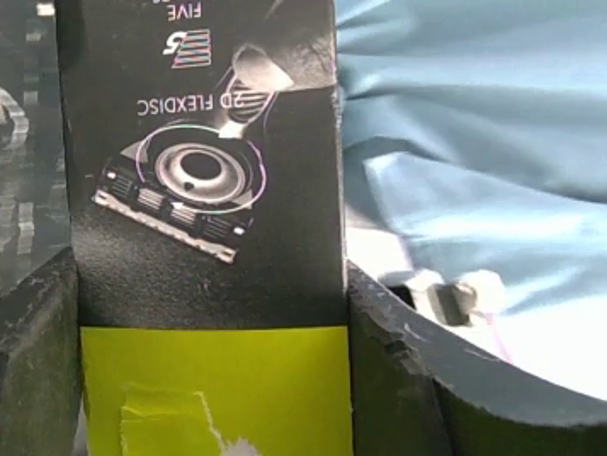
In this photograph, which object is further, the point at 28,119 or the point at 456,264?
the point at 456,264

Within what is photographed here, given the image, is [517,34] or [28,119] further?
[517,34]

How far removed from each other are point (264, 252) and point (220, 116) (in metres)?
0.026

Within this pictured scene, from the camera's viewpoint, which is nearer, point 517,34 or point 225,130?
point 225,130

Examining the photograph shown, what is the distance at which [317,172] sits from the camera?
0.399 ft

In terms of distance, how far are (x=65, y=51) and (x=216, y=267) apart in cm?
5.0

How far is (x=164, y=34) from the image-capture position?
4.66 inches

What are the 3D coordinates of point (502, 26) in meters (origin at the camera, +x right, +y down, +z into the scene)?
(0.173, -0.178, 0.595)

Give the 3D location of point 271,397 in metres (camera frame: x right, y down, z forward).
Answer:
(-0.006, 0.031, 0.126)

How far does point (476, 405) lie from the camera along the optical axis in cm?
7.5

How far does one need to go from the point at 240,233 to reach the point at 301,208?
1.2 centimetres

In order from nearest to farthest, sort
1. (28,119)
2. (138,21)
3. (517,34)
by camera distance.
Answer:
(138,21), (28,119), (517,34)

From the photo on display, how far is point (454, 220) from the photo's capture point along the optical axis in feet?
1.893

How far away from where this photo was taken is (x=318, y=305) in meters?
0.125

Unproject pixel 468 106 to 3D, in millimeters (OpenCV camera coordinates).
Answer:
(145, -109, 605)

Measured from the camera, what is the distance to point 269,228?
0.123 metres

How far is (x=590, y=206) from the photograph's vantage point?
551 mm

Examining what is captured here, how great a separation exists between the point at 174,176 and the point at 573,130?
1.717 ft

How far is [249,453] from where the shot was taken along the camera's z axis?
126 millimetres

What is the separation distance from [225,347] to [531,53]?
0.530 meters

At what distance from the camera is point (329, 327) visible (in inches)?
4.93

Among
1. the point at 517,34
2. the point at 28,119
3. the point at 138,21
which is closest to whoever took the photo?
the point at 138,21

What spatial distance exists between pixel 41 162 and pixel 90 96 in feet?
0.715
